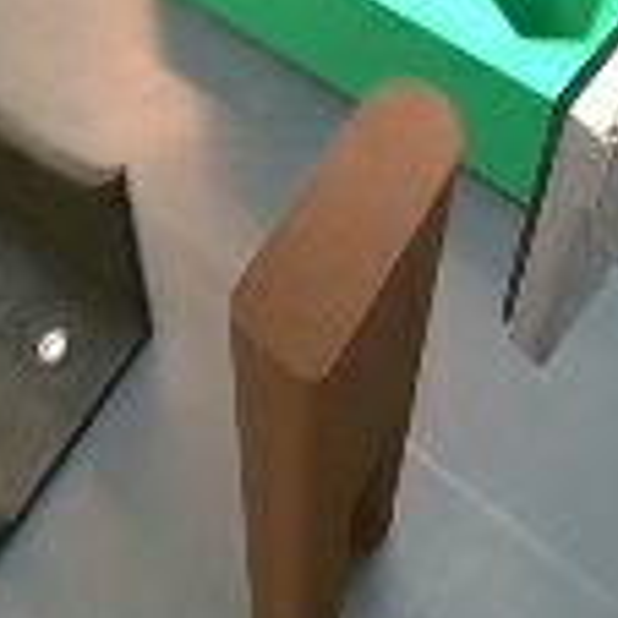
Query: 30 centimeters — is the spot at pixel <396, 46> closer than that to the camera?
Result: no
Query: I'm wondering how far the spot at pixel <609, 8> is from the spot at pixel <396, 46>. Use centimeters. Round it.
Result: 9 centimeters
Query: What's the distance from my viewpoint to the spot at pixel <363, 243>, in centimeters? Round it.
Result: 17 centimeters
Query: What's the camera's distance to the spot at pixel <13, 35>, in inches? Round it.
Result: 16 inches
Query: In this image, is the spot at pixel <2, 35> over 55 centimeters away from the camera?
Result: no
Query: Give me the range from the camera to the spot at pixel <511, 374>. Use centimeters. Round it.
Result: 34 centimeters
